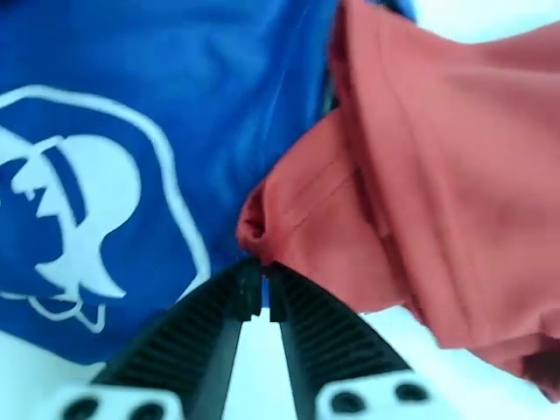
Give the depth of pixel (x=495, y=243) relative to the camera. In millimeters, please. 119
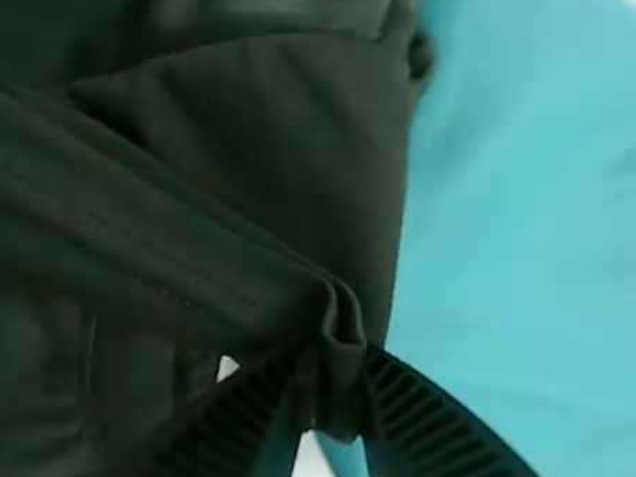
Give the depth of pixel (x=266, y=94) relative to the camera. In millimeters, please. 137
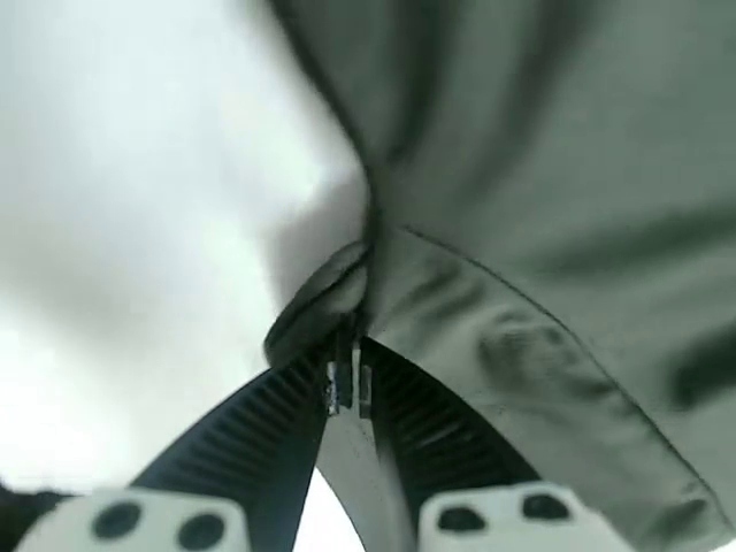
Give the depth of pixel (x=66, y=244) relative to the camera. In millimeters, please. 133
